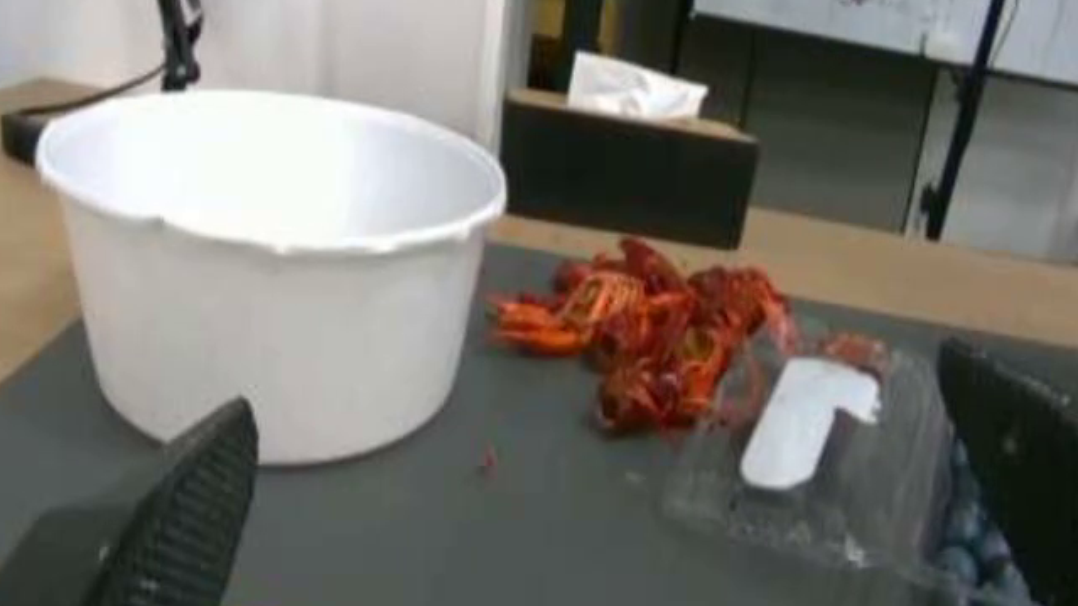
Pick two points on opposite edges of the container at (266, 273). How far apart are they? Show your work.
Real size ≈ 18.1 cm
Opposite edges: (65, 230), (468, 317)
Size in pixels = √((468 − 65)² + (317 − 230)²) = 412 px
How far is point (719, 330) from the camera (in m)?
0.519
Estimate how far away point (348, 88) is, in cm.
83.5
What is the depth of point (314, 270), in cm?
33.2
